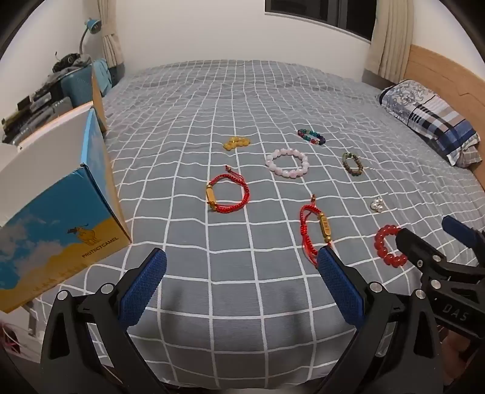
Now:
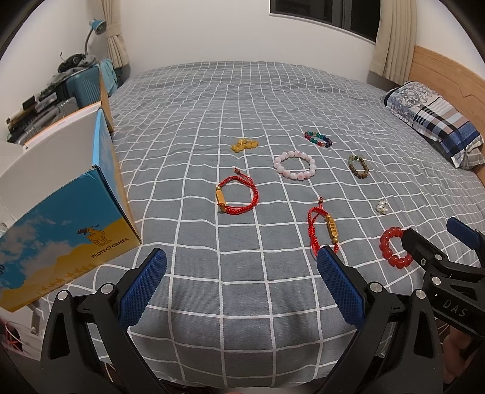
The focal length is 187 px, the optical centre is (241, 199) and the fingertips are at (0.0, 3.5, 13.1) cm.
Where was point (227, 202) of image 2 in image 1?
[217, 201]
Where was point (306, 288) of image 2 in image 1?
[298, 288]
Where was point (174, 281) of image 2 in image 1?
[163, 281]
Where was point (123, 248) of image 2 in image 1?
[113, 248]
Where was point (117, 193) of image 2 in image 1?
[107, 192]
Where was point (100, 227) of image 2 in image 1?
[89, 226]
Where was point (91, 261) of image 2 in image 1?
[83, 261]
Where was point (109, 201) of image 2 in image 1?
[97, 200]
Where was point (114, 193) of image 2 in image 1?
[102, 192]
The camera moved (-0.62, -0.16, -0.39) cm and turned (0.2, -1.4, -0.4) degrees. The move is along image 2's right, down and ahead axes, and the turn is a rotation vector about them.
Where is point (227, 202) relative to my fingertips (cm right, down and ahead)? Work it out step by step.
Same point in image 1: (217, 201)
Lens distortion: small
Corrected for the turn = (217, 201) rotated by (-0.2, 1.4, 0.4) degrees = (222, 201)
Parallax in x = 222 − 227 = -5 px, too small to triangulate
Depth ≈ 25.1 cm
Right of the camera = (x − centre x) × depth ÷ focal length = (227 − 241) × 25.1 ÷ 187 = -1.9 cm
Down from the camera = (y − centre y) × depth ÷ focal length = (202 − 199) × 25.1 ÷ 187 = 0.4 cm
Offset = (right, down, depth) − fingertips = (-1.9, 0.4, 25.1) − (0.0, 3.5, 13.1) = (-1.9, -3.1, 12.0) cm
Between the fingers? no
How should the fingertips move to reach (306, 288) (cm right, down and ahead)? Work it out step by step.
Same point in image 1: (298, 288)
Lens distortion: too large to triangulate
Depth ≈ 16.9 cm
Right of the camera ≈ 6.7 cm
Down from the camera ≈ 9.2 cm
Offset = (right, down, depth) − fingertips = (6.7, 9.2, 16.9) − (0.0, 3.5, 13.1) = (6.7, 5.7, 3.8) cm
Between the fingers? no
